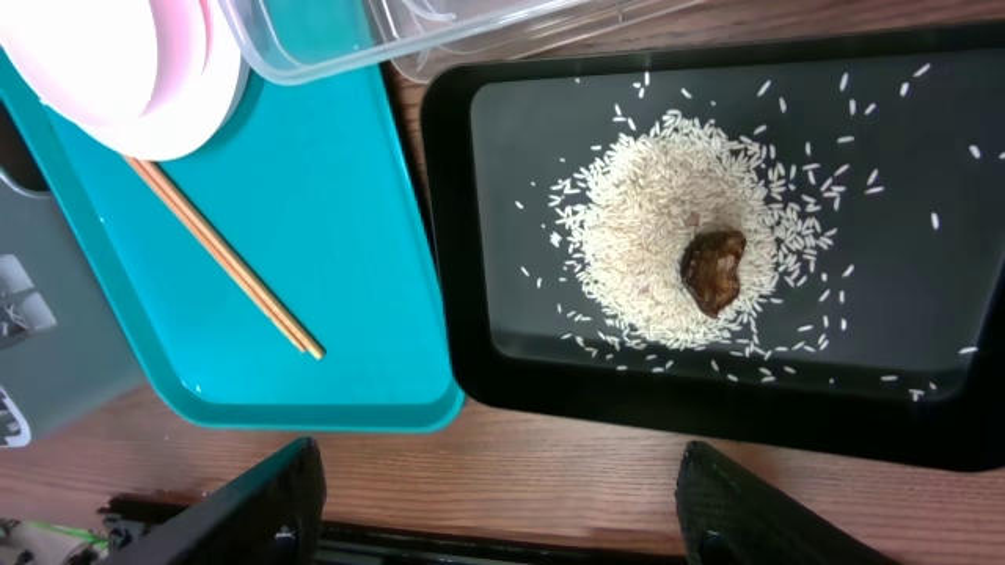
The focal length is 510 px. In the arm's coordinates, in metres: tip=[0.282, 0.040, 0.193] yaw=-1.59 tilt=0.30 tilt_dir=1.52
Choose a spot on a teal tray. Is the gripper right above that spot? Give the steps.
Teal tray: pixel (294, 181)
Where the gripper would land: (611, 198)
Gap right in the image ≈ -0.203 m
Gap up in the image ≈ -0.006 m (measured parallel to the ground, though from here the point appears above the landing spot)
Image right, in the arm's axes = (cos(yaw), sin(yaw)) = (cos(-1.59), sin(-1.59)) = (-0.019, -1.000)
Image up, in the arm's axes = (-sin(yaw), cos(yaw)) = (1.000, -0.019)
Move = gap right × image right + gap up × image up = -0.203 × (-0.019, -1.000) + (-0.006) × (1.000, -0.019) = (-0.002, 0.203) m
New position = tip + move = (0.282, 0.040) + (-0.002, 0.203) = (0.280, 0.243) m
Distance to move = √((-0.002)² + 0.203²) = 0.203 m
Lined up (within 0.02 m)? 0.203 ≥ 0.02, so no
